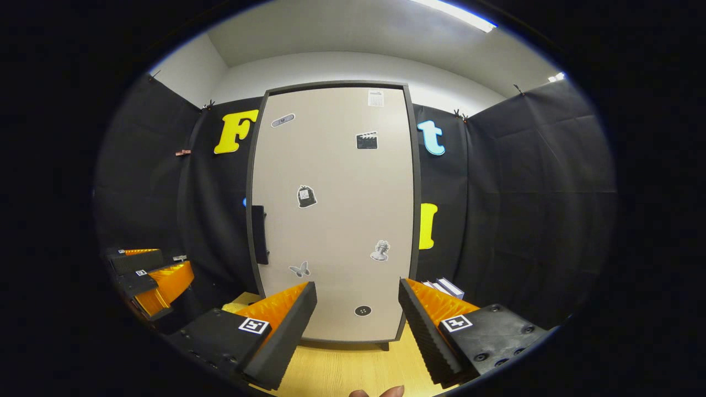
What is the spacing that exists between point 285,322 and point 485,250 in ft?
0.96

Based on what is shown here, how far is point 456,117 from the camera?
0.29m

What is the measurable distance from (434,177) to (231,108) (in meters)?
1.15

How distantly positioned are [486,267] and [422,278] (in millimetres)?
115

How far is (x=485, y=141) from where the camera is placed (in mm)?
235

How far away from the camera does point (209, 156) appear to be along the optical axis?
0.70 m

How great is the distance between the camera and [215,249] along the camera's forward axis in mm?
701

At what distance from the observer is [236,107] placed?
73.9cm

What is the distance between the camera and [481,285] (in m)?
0.21

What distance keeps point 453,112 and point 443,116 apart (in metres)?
0.04

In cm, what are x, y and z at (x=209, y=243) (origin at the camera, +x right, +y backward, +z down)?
(-76.8, -69.0, 24.6)

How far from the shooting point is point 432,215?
0.880 ft

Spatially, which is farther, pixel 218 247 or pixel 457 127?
pixel 218 247

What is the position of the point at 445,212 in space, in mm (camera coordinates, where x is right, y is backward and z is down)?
(155, -272, 18)

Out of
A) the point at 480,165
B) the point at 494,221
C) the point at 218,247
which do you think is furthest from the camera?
the point at 218,247

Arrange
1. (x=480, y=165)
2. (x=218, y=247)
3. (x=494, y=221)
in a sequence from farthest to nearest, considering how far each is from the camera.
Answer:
(x=218, y=247) > (x=480, y=165) > (x=494, y=221)

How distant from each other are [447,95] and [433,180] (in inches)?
44.27

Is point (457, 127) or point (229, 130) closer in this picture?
point (457, 127)

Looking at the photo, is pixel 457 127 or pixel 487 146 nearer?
pixel 487 146

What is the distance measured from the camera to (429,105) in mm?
856

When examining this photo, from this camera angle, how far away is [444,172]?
0.898ft

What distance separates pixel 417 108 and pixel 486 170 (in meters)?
0.18

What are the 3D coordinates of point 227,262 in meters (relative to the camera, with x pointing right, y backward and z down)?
(-0.676, -0.721, 0.364)
